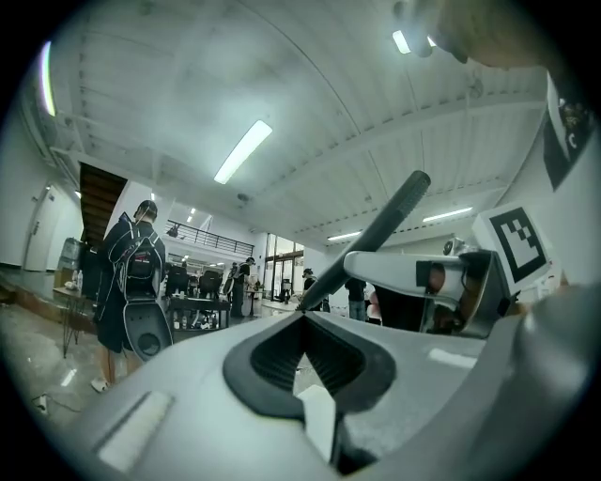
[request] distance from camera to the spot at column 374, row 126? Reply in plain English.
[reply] 1.29 m.
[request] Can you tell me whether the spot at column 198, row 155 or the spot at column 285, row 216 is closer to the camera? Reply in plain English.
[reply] That's the spot at column 198, row 155.
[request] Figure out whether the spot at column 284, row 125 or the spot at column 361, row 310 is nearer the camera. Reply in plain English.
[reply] The spot at column 284, row 125, by the look of it.
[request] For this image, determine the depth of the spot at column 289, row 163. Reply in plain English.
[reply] About 1.97 m.
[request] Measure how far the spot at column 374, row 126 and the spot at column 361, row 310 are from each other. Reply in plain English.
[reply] The distance is about 3.41 m.
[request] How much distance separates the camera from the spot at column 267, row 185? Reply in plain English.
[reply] The depth is 2.46 m.
